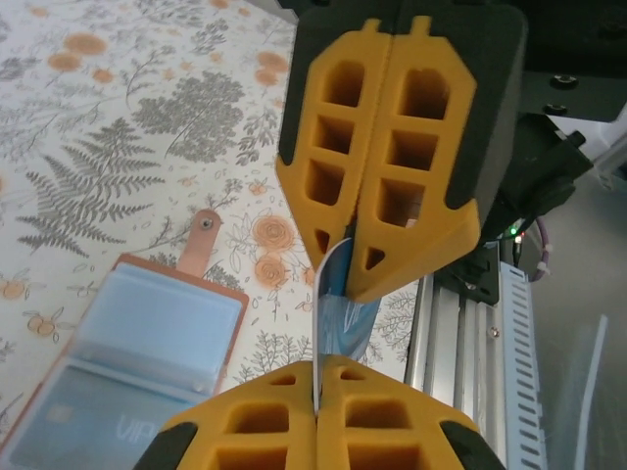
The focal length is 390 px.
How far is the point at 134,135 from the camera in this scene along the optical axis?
370mm

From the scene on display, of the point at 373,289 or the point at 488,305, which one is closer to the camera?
the point at 373,289

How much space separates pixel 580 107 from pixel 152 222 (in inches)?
11.79

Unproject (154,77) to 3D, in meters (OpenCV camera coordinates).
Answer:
(-0.172, -0.175, 0.425)

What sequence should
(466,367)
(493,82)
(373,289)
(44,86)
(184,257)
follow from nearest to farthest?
(493,82), (373,289), (184,257), (466,367), (44,86)

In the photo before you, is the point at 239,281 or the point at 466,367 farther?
the point at 466,367

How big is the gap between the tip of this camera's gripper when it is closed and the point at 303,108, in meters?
0.067

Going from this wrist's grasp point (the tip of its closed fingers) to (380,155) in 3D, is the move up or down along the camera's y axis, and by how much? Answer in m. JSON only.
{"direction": "up", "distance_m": 0.053}

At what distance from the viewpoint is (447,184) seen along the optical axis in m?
0.082

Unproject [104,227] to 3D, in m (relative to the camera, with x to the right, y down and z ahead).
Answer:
(-0.164, -0.006, 0.306)

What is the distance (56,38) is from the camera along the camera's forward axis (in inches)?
16.16

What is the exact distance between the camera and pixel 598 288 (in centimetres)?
46.9

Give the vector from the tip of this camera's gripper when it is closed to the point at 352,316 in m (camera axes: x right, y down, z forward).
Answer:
(0.010, -0.012, 0.016)

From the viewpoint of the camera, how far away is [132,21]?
472 mm

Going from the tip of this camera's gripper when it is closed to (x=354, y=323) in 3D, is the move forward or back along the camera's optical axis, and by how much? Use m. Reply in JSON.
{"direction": "forward", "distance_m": 0.020}

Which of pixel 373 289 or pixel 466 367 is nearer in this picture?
pixel 373 289

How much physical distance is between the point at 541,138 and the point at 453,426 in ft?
1.088

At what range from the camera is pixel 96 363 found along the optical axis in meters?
0.242

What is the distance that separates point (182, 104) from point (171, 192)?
0.409 feet

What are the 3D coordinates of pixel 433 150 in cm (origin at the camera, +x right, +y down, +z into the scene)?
(2.8, -1.9, 8.8)

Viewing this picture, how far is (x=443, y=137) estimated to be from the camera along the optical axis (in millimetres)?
81

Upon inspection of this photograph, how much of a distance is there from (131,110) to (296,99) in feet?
1.152

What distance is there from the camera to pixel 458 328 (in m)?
0.369

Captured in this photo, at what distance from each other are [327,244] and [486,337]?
32.7 cm

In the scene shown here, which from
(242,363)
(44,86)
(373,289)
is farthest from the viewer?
(44,86)

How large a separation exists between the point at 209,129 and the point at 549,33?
357 mm

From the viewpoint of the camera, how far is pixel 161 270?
296 millimetres
